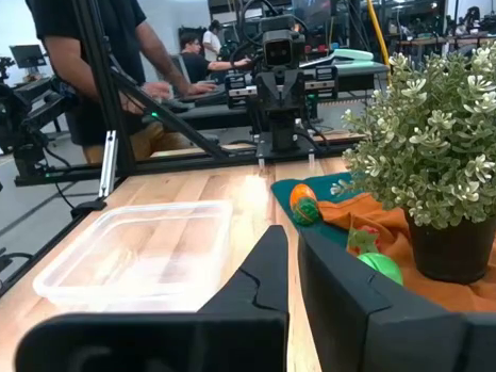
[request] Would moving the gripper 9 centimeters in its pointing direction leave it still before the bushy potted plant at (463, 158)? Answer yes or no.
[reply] Yes
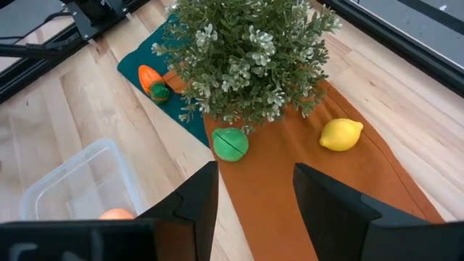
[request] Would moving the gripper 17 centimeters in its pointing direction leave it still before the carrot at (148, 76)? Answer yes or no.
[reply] Yes
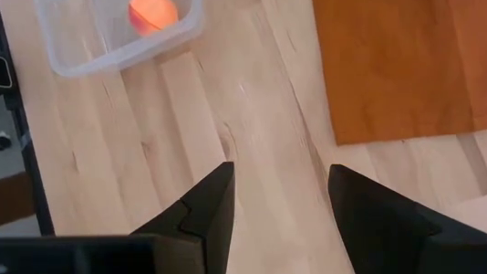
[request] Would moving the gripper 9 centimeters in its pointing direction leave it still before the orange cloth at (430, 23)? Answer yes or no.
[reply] Yes
